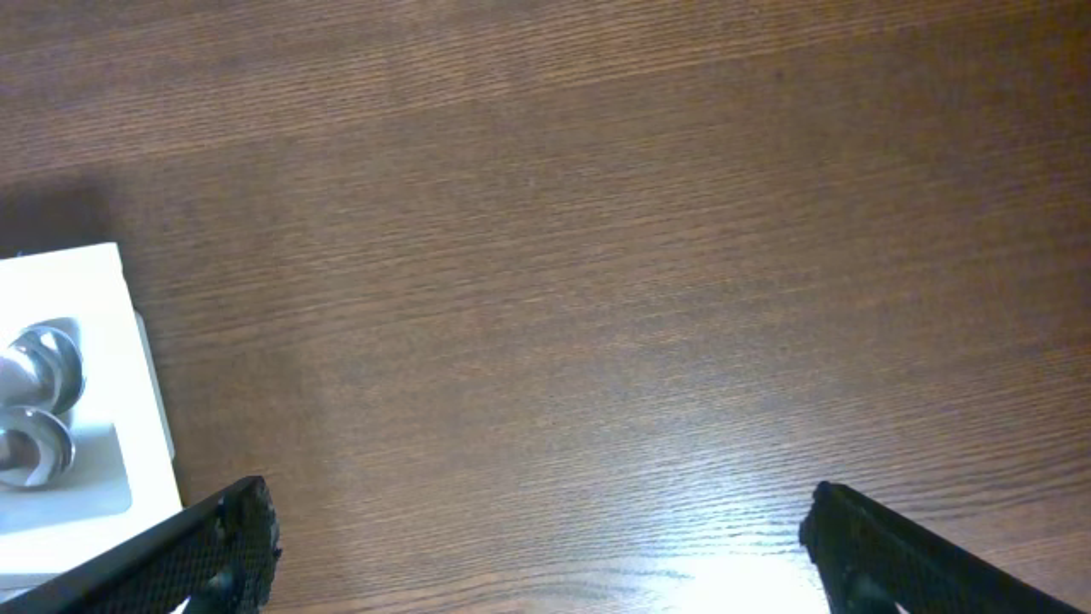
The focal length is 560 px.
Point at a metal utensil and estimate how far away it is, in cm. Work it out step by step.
Location: (36, 437)
Endpoints: (37, 410), (37, 485)
Size in the image = 485 - 410 = 75 px
Physical size ~ 3.5 cm
Distance from the camera = focal length * physical size / size in the image = 560 * 3.5 / 75 = 26.1 cm
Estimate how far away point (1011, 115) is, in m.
0.300
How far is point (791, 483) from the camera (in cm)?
30.3
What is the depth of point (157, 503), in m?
0.243
